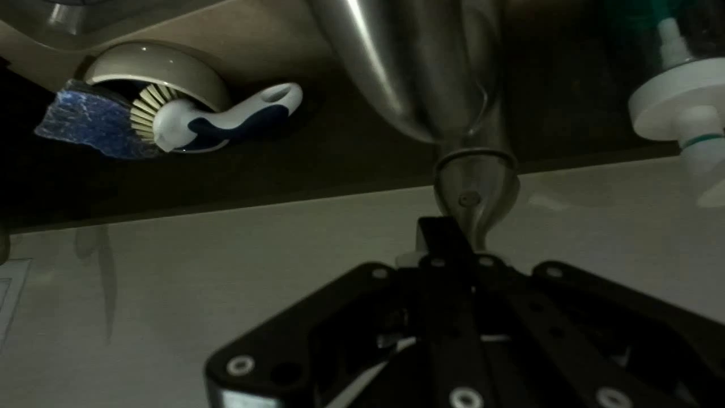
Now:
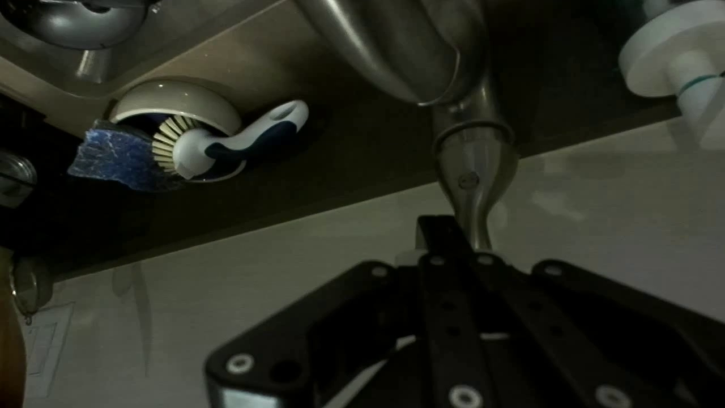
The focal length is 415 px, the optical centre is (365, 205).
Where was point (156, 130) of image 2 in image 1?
[136, 96]
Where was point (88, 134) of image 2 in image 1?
[60, 94]
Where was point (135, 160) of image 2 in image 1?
[110, 125]
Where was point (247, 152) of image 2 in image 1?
[234, 131]
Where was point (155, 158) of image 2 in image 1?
[133, 126]
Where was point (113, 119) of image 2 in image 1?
[89, 80]
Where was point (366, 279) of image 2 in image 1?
on the gripper
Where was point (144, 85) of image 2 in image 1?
[125, 46]
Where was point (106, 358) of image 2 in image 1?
[65, 322]
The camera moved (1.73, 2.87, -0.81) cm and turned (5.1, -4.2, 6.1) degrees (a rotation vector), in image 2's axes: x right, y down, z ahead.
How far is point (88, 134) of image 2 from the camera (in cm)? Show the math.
Same point in image 1: (60, 94)
Lens distortion: small
With the camera's turn undone = (60, 94) rotated by (-5.1, 4.2, -6.1) degrees = (101, 166)
Disparity in y = 166 - 134 = 32 px
Pixels from centre = 166 - 205 = -39 px
Depth = (focal length · move down - pixels from centre · move ahead) / disparity = (415 · 2.87 - (-39) · (-0.81)) / 32 = (1191.05 - 31.59) / 32 = 1159.46 / 32 = 36.2 cm
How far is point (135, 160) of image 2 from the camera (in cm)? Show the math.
Same point in image 1: (110, 125)
Lens distortion: small
With the camera's turn undone = (110, 125) rotated by (-5.1, 4.2, -6.1) degrees = (148, 190)
Disparity in y = 190 - 160 = 30 px
Pixels from centre = 190 - 205 = -15 px
Depth = (focal length · move down - pixels from centre · move ahead) / disparity = (415 · 2.87 - (-15) · (-0.81)) / 30 = (1191.05 - 12.15) / 30 = 1178.9 / 30 = 39.3 cm
